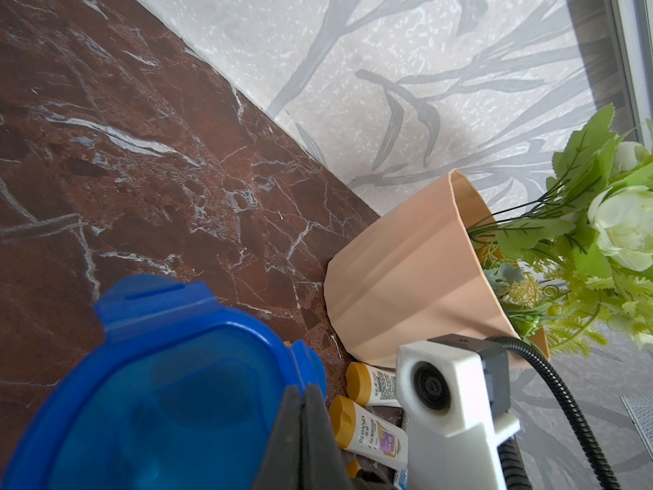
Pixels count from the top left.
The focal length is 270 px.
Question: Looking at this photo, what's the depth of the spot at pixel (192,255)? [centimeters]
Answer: 24.5cm.

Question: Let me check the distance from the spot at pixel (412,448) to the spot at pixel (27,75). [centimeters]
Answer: 36.6cm.

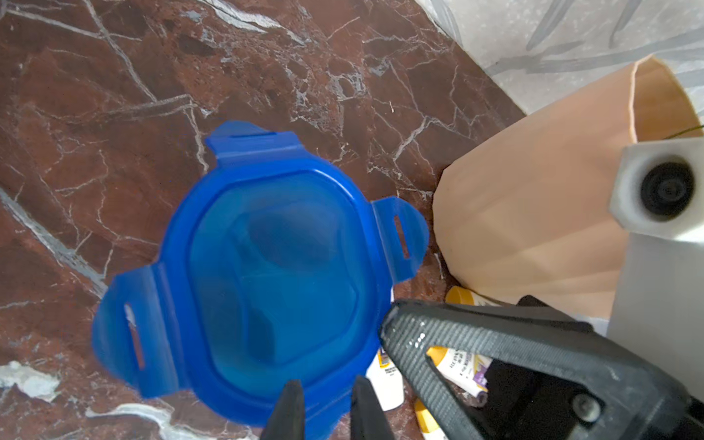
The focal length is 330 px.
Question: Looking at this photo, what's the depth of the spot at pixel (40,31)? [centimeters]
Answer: 19.2cm.

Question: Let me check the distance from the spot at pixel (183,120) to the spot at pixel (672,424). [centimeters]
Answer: 28.5cm.

